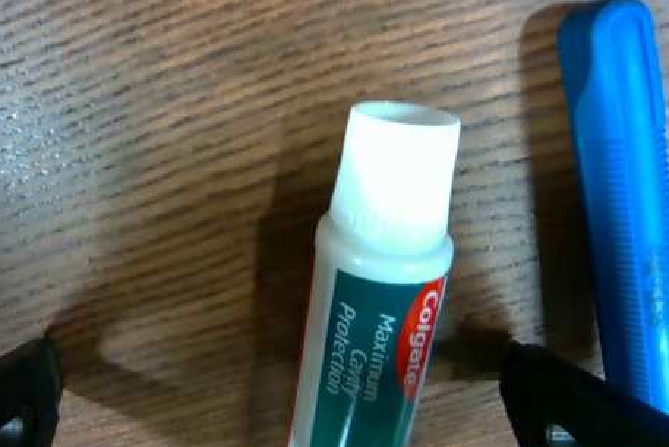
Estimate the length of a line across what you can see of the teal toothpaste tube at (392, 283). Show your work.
True size: about 2.0 cm
Edges: (314, 273), (444, 291)
Apparent size = sqrt((444 - 314)^2 + (291 - 273)^2) = 131 px
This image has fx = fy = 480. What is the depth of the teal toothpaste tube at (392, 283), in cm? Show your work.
Depth = focal length * true size / apparent size = 480 * 2.0 / 131 = 7.3 cm
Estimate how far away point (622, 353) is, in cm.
8.1
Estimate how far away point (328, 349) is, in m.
0.074
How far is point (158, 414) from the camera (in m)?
0.102
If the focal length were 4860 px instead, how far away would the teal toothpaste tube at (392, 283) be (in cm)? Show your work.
Depth = focal length * true size / apparent size = 4860 * 2.0 / 131 = 74.2 cm
